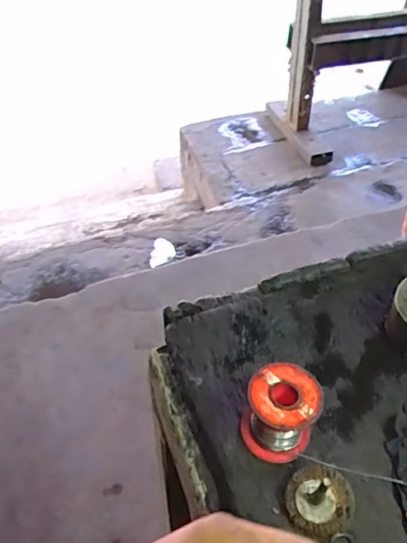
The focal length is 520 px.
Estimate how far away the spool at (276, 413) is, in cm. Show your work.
Opposite edges: (281, 362), (281, 463)
True size: about 7.5 cm
Size in the image = 463 - 362 = 101 px
Depth = focal length * true size / size in the image = 520 * 7.5 / 101 = 38.6 cm
